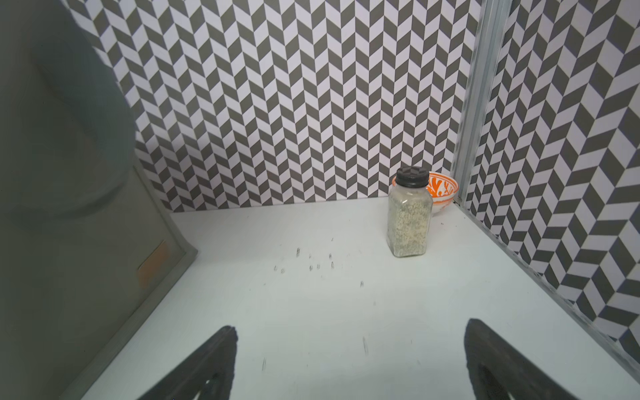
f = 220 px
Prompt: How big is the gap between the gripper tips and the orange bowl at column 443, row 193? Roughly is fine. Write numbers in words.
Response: forty-one centimetres

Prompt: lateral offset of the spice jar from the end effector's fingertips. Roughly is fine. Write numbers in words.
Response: eleven centimetres to the right

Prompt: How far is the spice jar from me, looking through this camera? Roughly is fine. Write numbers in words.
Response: thirty centimetres

